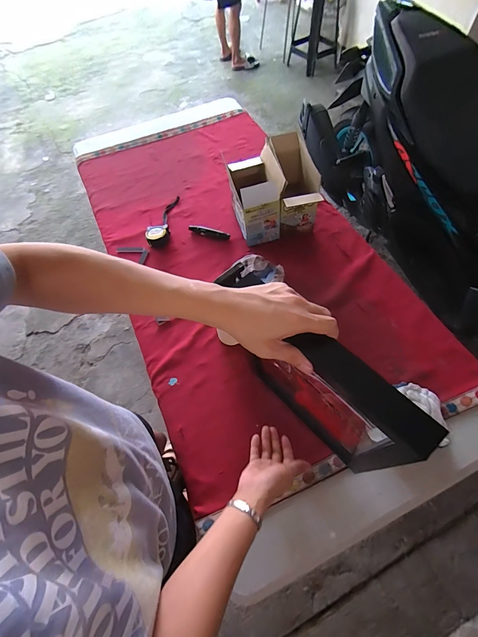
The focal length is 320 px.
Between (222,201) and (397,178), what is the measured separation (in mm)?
797

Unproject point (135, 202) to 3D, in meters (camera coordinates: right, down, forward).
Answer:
(-0.352, -0.397, 1.078)

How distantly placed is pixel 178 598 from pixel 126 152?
4.333 feet

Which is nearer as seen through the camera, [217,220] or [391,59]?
[217,220]

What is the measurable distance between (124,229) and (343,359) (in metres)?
0.859

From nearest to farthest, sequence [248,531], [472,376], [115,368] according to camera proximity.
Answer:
1. [248,531]
2. [472,376]
3. [115,368]

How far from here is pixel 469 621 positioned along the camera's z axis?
106.4 centimetres

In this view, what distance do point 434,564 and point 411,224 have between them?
1.352 meters

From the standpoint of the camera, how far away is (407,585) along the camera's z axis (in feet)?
3.702

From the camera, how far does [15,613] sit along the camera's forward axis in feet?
0.609

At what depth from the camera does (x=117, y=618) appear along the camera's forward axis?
27.2cm

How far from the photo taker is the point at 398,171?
4.303 feet

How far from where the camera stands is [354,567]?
45.24 inches

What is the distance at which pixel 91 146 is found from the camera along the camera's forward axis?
1231mm

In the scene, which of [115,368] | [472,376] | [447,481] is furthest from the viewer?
[115,368]

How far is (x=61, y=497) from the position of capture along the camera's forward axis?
313 millimetres

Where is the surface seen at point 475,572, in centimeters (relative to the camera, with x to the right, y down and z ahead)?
(82.2, 88.4, 110.0)

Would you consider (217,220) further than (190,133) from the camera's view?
No

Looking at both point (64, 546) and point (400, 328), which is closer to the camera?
point (64, 546)

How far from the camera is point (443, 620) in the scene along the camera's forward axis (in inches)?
42.65

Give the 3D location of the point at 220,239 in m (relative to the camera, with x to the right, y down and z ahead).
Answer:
(-0.058, -0.242, 0.962)

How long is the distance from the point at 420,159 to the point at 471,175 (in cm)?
18.3

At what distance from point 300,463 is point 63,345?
1490 mm
